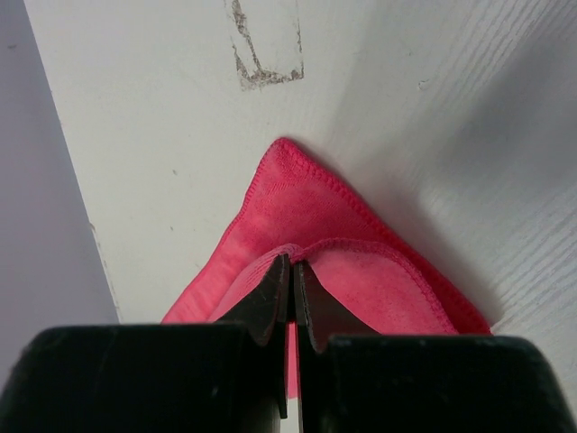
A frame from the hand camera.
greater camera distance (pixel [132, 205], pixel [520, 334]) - Pixel [132, 205]
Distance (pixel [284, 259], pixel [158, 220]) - 24.3 cm
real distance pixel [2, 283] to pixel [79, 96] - 33.8 cm
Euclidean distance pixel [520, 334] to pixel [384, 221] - 7.8 cm
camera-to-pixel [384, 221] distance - 17.4 cm
